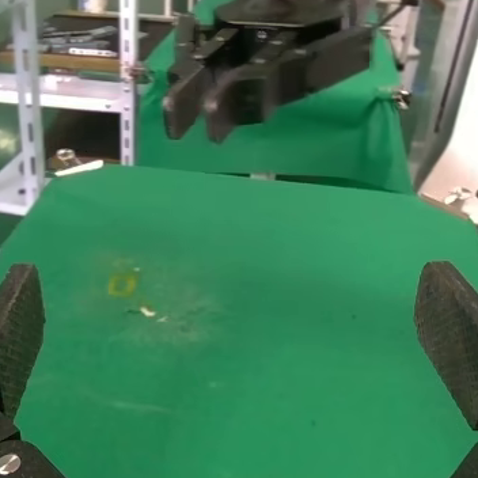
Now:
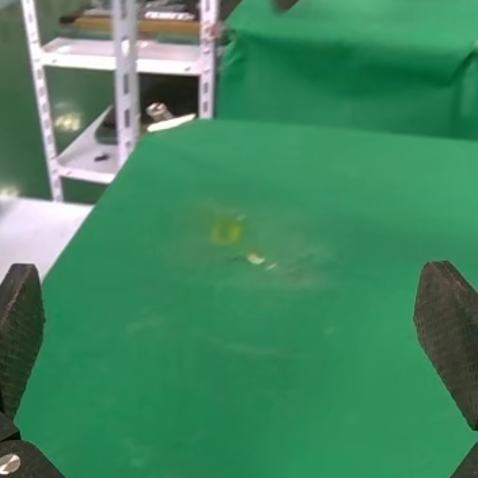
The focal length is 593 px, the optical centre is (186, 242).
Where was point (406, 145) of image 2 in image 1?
[304, 193]
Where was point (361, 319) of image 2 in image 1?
[244, 372]
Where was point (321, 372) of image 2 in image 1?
[199, 428]
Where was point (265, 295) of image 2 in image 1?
[153, 349]
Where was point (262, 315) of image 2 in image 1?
[149, 370]
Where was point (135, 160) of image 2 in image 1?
[38, 208]
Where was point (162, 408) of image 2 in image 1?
hidden
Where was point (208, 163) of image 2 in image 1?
[111, 211]
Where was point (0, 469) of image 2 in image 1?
on the gripper
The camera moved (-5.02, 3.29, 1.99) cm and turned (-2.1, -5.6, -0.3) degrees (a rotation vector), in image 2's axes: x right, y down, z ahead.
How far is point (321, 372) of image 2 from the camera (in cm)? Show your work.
Match in image 1: (199, 428)
Lens distortion: small
Without the rotation = (199, 428) rotated by (2.1, 5.6, 0.3) degrees = (256, 406)
Disparity in x = 256 − 321 = -65 px
Pixels from centre = 256 − 186 = 70 px
Depth = (focal length × move right − pixels from centre × move ahead) / disparity = (593 × (-5.02) − 70 × 1.99) / (-65) = (-2976.86 − 139.3) / (-65) = -3116.16 / (-65) = 47.9 cm
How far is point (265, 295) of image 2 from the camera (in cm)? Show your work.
Match in image 1: (153, 349)
Lens distortion: small
Without the rotation = (153, 349) rotated by (2.1, 5.6, 0.3) degrees = (211, 327)
Disparity in x = 211 − 265 = -54 px
Pixels from centre = 211 − 186 = 25 px
Depth = (focal length × move right − pixels from centre × move ahead) / disparity = (593 × (-5.02) − 25 × 1.99) / (-54) = (-2976.86 − 49.75) / (-54) = -3026.61 / (-54) = 56.0 cm
